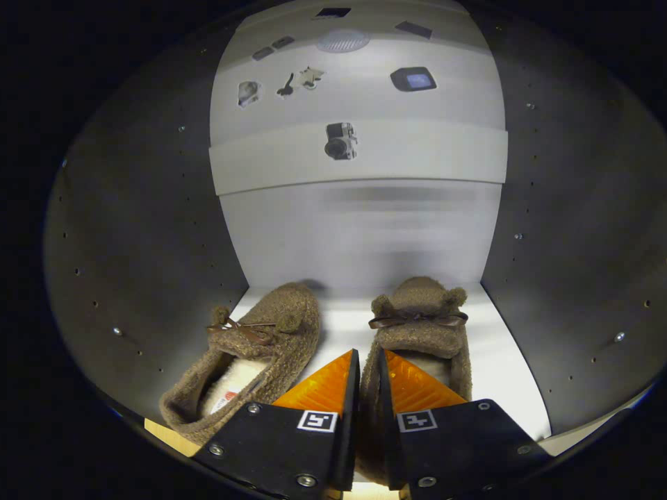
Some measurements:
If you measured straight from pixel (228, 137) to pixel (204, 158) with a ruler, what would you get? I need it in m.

Approx. 0.040m

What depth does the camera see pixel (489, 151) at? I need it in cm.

Approx. 17.7cm

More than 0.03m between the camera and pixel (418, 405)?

Yes

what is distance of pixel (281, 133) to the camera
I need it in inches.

Approx. 8.1in

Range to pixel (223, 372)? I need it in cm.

Approx. 13.6cm

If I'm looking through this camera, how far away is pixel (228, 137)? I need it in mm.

Approx. 212mm

